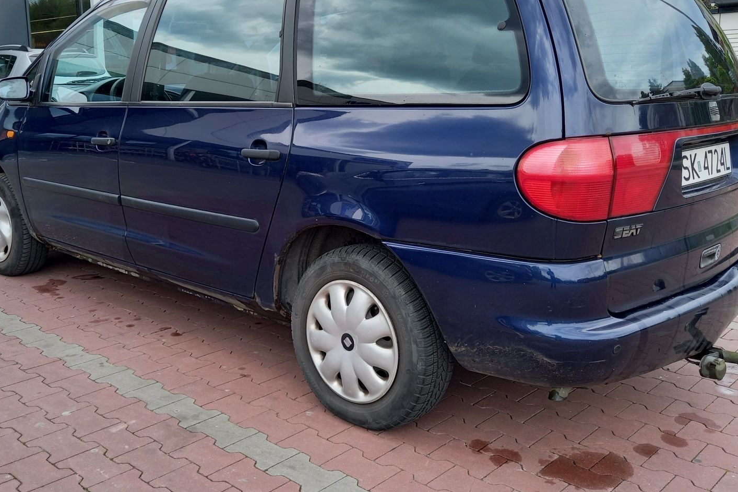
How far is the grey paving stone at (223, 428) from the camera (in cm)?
310.9
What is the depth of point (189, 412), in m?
3.28
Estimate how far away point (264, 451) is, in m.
2.94
